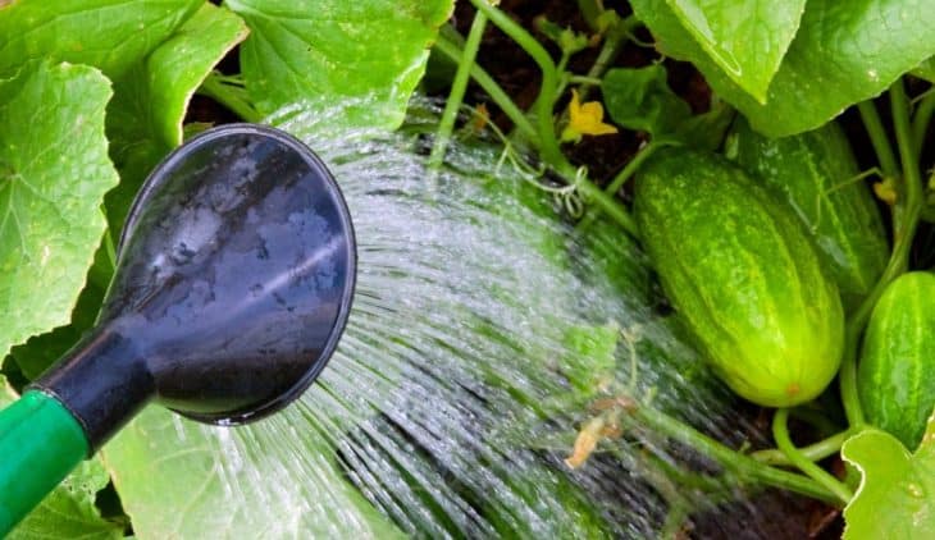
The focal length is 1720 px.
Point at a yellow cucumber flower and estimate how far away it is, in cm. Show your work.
Position in the image: (585, 120)
Opposite edges: (569, 117), (616, 128)
Apparent size = √((616 − 569)² + (128 − 117)²) = 48 px
Physical size ≈ 2.4 cm
Depth = focal length × physical size ÷ apparent size = 1720 × 2.4 ÷ 48 = 86.0 cm
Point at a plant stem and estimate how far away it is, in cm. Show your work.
Position in the image: (897, 256)
Opposite edges: (851, 425), (902, 82)
Apparent size = √((902 − 851)² + (425 − 82)²) = 347 px
Physical size ≈ 17.1 cm
Depth = focal length × physical size ÷ apparent size = 1720 × 17.1 ÷ 347 = 84.8 cm
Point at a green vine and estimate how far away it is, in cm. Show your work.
Position in the image: (457, 90)
Opposite edges: (433, 166), (482, 12)
Apparent size = √((482 − 433)² + (166 − 12)²) = 162 px
Physical size ≈ 7.7 cm
Depth = focal length × physical size ÷ apparent size = 1720 × 7.7 ÷ 162 = 81.8 cm
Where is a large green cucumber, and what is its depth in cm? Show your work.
Position in the image: (742, 277)
Opposite edges: (660, 154), (816, 394)
Apparent size = √((816 − 660)² + (394 − 154)²) = 286 px
Physical size ≈ 13.3 cm
Depth = focal length × physical size ÷ apparent size = 1720 × 13.3 ÷ 286 = 80.0 cm
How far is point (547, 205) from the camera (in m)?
0.831
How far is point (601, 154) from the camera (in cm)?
93.2
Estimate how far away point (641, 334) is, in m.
0.837
